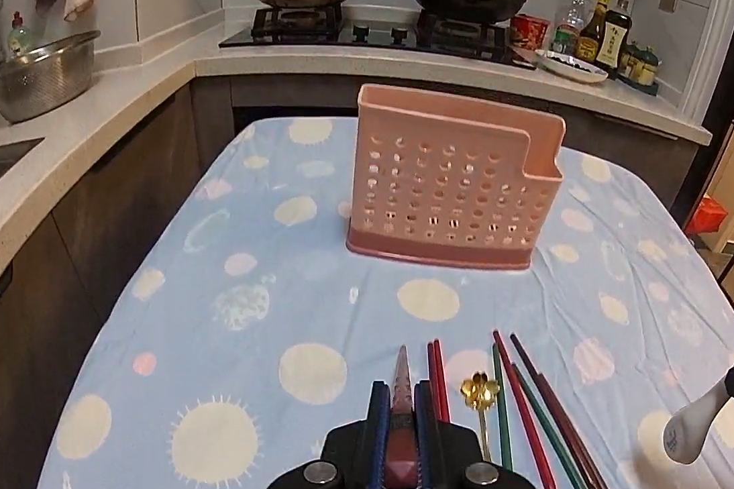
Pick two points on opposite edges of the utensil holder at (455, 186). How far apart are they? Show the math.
Real size ~ 16.0 cm
Opposite edges: (444, 266), (465, 96)
Apparent size = sqrt((465 - 444)**2 + (266 - 96)**2) = 171 px
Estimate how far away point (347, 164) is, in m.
0.509
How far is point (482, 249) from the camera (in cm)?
38.5
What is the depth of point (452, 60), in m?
0.809
